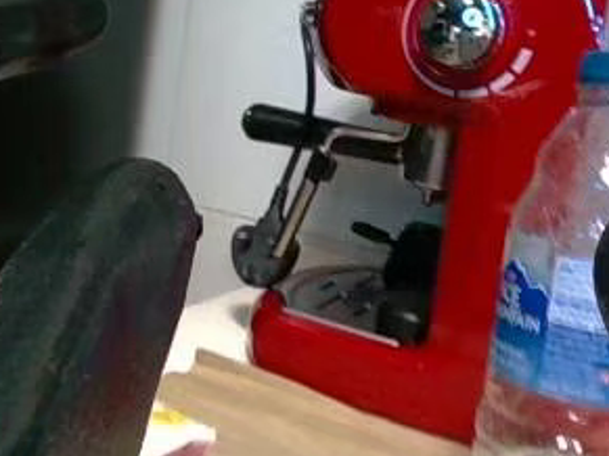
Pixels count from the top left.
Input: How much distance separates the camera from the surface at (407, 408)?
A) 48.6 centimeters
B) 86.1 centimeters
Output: A
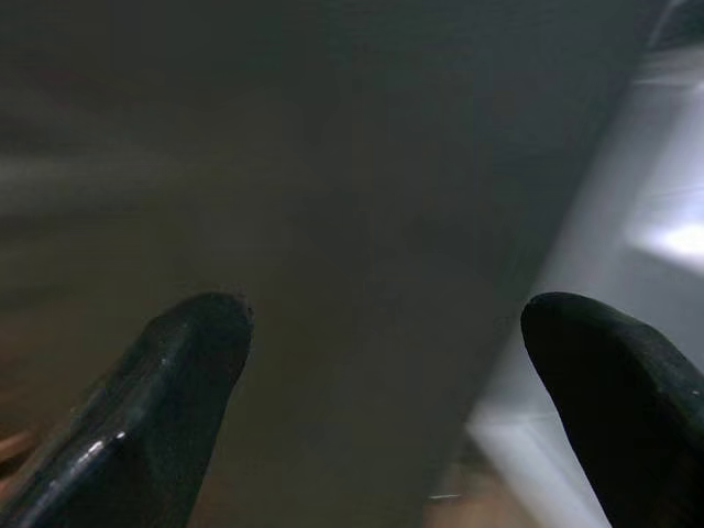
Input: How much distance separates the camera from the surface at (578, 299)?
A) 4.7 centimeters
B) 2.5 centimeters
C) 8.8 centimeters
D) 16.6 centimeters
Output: C
